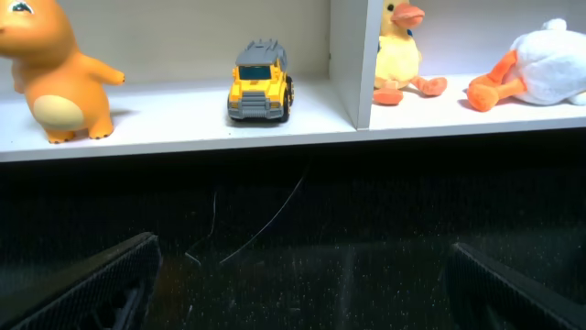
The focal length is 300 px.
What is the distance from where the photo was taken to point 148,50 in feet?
1.407

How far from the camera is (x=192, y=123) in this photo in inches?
12.89

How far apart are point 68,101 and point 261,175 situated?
8.86 inches

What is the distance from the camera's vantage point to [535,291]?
65 millimetres

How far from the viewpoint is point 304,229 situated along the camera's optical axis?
0.316 m

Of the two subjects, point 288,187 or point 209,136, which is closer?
point 209,136

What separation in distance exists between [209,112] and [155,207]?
0.132 m

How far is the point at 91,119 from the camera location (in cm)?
30.0

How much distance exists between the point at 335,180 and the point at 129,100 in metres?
0.294

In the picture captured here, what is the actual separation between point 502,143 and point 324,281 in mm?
366

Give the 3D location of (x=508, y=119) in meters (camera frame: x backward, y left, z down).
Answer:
(-0.305, -0.231, -0.048)

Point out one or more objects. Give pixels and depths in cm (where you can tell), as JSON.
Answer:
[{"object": "thin cable", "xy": [269, 223]}, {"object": "yellow duck plush", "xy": [401, 50], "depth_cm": 35.8}, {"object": "white duck plush", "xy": [545, 73], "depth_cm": 29.5}, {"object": "yellow toy truck", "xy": [261, 84], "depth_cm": 29.1}]

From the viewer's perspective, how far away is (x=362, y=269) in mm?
271

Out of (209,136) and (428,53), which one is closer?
(209,136)

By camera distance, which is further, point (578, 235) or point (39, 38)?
point (578, 235)

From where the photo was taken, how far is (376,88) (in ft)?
1.207

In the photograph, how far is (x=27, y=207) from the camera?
370 mm

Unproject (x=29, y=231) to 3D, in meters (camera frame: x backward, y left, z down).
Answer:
(-0.334, 0.292, 0.075)
